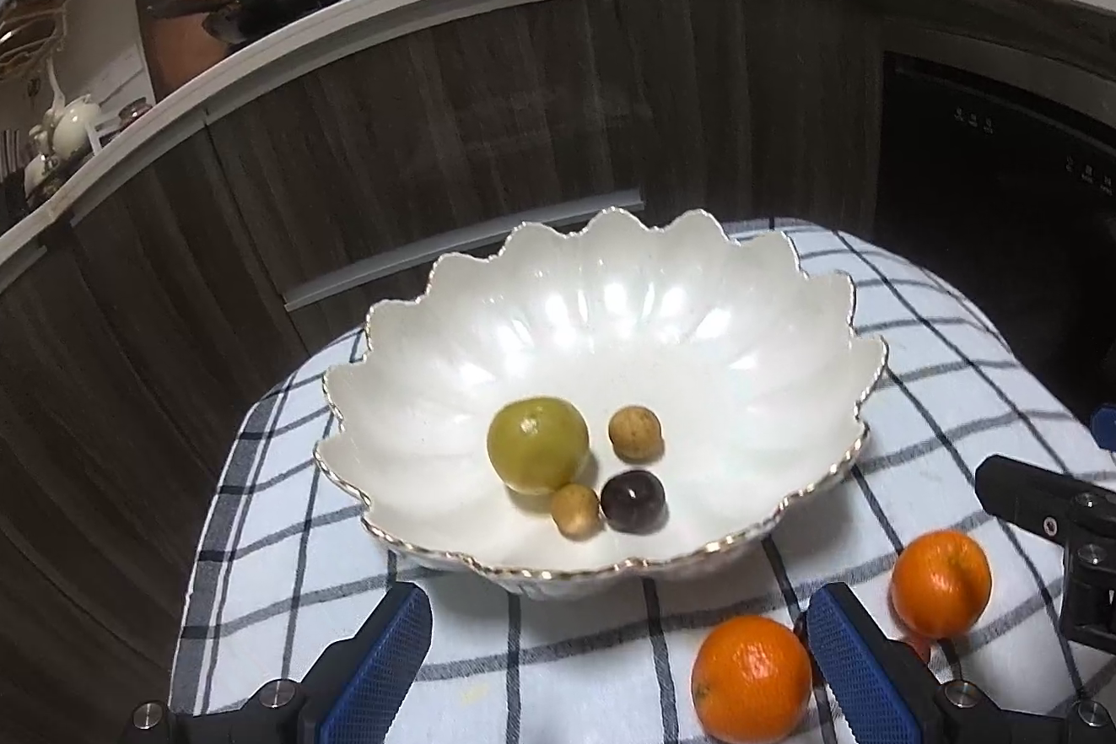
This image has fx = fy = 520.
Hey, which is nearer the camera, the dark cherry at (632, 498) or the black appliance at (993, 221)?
dark cherry
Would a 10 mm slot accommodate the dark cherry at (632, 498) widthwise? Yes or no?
No.
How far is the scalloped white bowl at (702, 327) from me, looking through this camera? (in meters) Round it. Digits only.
0.32
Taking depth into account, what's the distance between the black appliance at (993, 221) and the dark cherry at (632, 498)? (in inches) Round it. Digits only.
24
